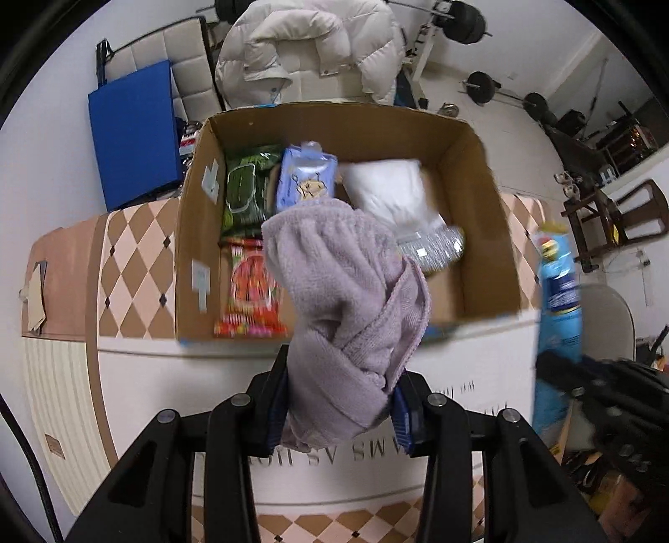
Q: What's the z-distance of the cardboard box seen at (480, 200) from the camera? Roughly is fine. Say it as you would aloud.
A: Twenty-seven centimetres
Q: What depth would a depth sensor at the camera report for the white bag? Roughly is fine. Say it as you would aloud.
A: Twenty-seven centimetres
